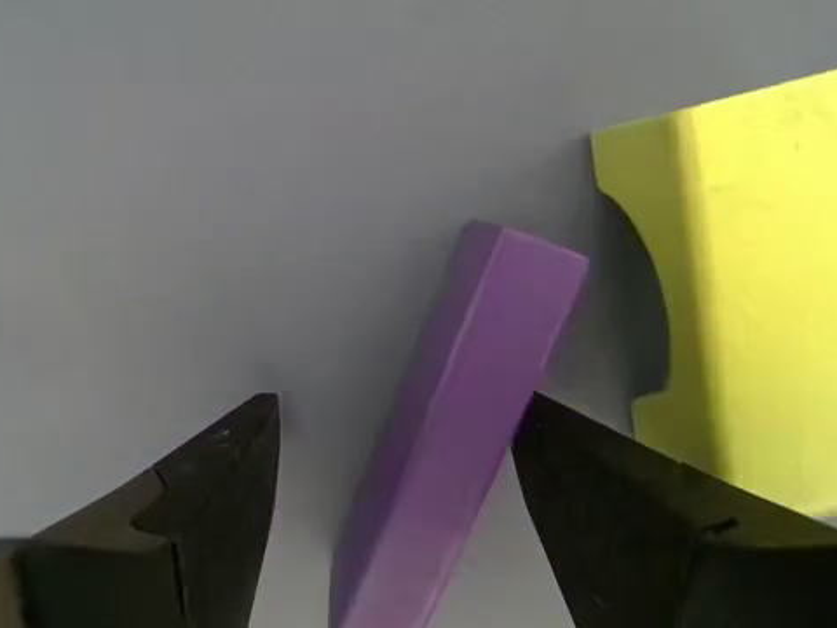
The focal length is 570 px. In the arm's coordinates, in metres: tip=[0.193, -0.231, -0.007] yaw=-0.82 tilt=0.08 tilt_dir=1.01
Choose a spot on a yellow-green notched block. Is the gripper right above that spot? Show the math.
Yellow-green notched block: at (750, 180)
Spot straight below the gripper: (395, 418)
Offset right in the image ~ 0.042 m
Offset up in the image ~ 0.045 m
Image right, in the arm's axes = (cos(yaw), sin(yaw)) = (cos(-0.82), sin(-0.82)) = (0.682, -0.731)
Image up, in the arm's axes = (-sin(yaw), cos(yaw)) = (0.731, 0.682)
Move = offset right * image right + offset up * image up = 0.042 * (0.682, -0.731) + 0.045 * (0.731, 0.682) = (0.062, 0.000) m
Target = tip + move = (0.193, -0.231) + (0.062, 0.000) = (0.255, -0.231) m
Length of the move = sqrt(0.062**2 + 0.000**2) = 0.062 m
Lined up (within 0.02 m)? 0.062 >= 0.02, so no
